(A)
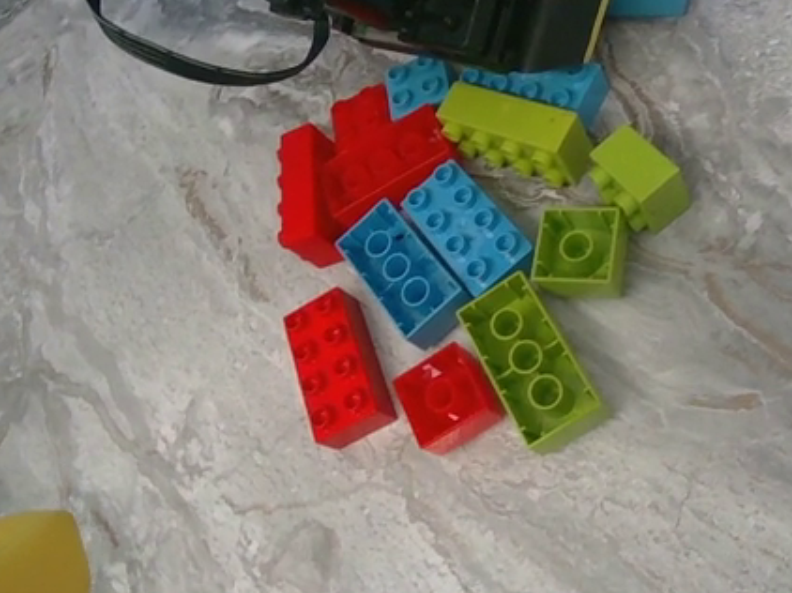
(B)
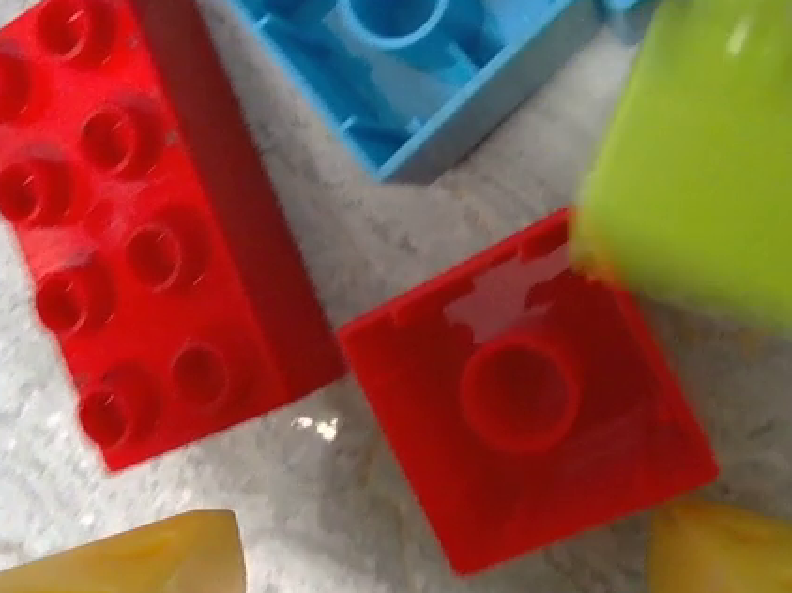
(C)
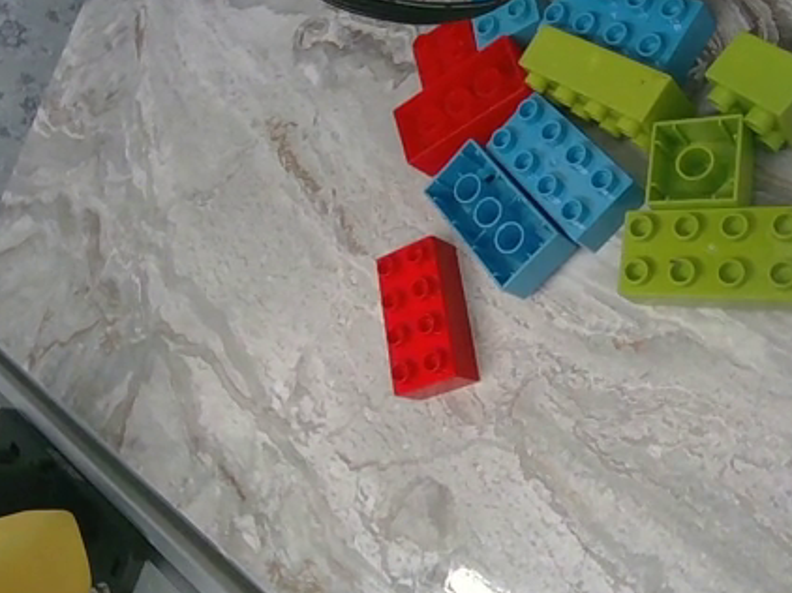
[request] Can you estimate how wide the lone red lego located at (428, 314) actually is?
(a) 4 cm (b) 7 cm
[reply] (a)
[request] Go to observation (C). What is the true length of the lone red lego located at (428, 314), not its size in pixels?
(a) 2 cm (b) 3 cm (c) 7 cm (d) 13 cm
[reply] (c)
